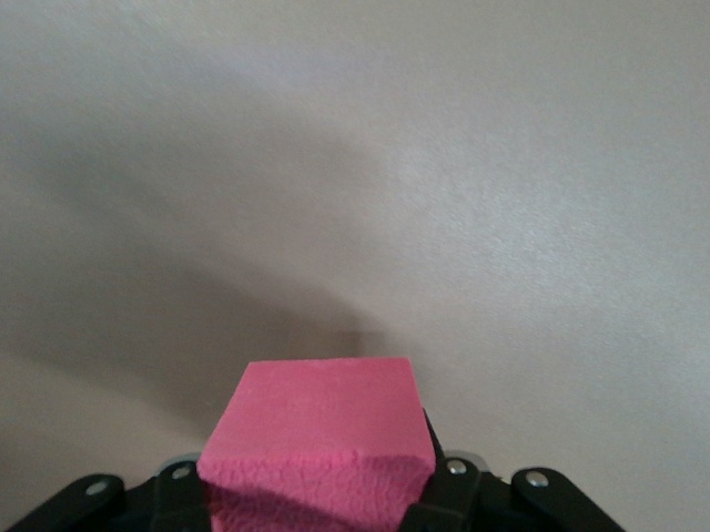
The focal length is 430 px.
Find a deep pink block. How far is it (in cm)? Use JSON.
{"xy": [318, 446], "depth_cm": 10.9}
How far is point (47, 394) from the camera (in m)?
0.189
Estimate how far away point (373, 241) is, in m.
0.180
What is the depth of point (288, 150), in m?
0.171
